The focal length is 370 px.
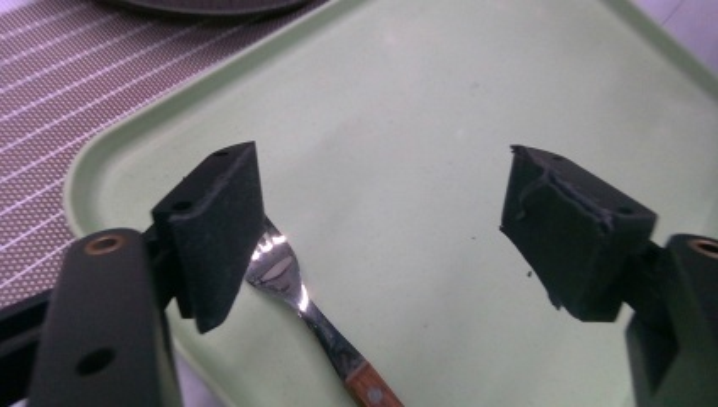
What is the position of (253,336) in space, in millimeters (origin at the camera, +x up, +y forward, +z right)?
(-55, 151, -44)

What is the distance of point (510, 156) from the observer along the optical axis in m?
0.217

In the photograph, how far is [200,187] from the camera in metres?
0.084

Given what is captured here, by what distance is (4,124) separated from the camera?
0.157 meters

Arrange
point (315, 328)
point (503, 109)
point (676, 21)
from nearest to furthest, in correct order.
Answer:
point (315, 328) → point (503, 109) → point (676, 21)

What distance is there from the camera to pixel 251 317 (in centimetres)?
15.3

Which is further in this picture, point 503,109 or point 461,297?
point 503,109

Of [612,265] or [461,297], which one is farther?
[461,297]

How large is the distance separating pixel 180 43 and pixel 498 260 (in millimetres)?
202

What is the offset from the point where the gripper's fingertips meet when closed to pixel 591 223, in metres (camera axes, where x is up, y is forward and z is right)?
(-0.009, -0.030, 0.045)

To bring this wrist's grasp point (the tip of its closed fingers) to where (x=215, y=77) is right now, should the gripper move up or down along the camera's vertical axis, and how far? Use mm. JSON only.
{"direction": "up", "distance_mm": 57}

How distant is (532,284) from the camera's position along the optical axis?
0.192 m

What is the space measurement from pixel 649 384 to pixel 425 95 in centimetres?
17.8

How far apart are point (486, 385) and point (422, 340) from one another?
1.44 inches

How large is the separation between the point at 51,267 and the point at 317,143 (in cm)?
12.3

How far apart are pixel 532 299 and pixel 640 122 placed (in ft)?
0.544

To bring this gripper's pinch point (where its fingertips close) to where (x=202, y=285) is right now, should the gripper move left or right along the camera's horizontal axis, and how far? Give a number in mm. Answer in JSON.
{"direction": "left", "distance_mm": 39}

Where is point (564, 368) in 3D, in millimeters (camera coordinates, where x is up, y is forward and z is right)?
(-82, 180, 102)

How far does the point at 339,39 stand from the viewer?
213 mm

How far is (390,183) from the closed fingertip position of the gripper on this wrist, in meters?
0.084

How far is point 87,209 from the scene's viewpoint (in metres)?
0.148

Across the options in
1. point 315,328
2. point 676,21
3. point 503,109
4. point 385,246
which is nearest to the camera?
point 315,328

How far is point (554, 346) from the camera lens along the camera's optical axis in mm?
183

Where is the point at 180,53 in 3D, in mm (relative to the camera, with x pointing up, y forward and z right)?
(78, 189, -93)

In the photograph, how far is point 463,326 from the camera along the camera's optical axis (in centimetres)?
17.5

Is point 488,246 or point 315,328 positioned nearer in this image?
point 315,328
